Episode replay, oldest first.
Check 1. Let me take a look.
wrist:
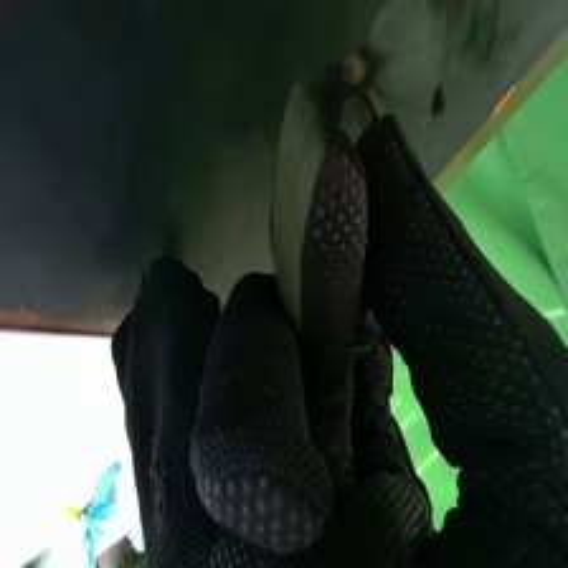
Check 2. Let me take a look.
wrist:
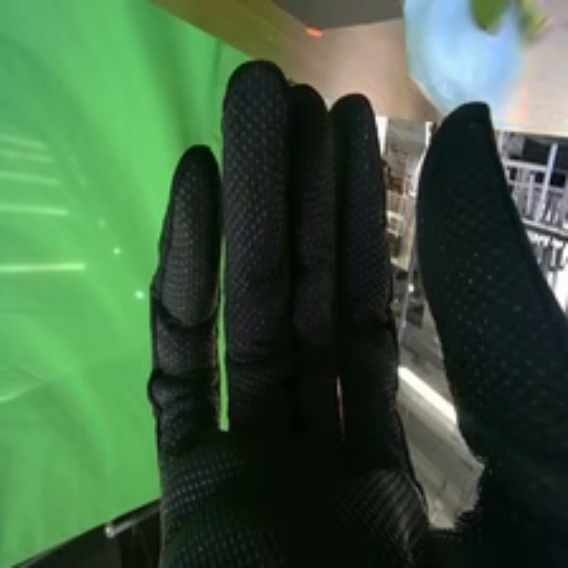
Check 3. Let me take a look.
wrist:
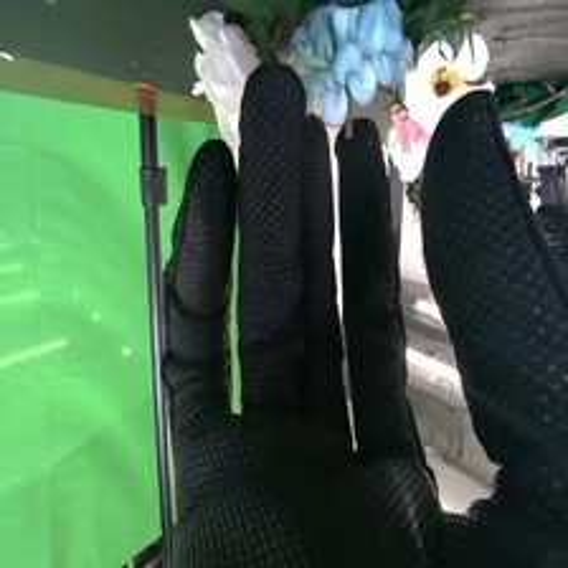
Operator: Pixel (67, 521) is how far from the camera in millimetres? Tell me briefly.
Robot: 976 mm or so.
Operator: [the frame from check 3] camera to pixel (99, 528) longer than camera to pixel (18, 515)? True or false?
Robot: True
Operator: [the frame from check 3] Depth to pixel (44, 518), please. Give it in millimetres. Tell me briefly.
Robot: Somewhere near 940 mm.
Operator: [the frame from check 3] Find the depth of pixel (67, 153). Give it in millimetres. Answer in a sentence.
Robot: It's roughly 910 mm from the lens.
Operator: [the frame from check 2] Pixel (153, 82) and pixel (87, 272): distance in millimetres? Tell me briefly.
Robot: About 400 mm, straight-line.
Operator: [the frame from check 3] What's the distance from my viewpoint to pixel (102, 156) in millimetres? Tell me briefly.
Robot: Looks like 980 mm.
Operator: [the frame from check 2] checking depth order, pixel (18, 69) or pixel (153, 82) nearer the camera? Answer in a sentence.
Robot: Pixel (18, 69) is closer to the camera.
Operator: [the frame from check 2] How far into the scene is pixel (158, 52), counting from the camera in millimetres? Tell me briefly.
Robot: Looks like 923 mm.
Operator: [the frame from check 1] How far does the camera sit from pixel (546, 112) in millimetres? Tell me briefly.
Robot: Depth: 1030 mm.
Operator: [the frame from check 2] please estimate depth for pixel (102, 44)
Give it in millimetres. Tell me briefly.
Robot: Close to 834 mm.
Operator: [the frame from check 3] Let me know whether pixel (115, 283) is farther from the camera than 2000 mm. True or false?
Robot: False
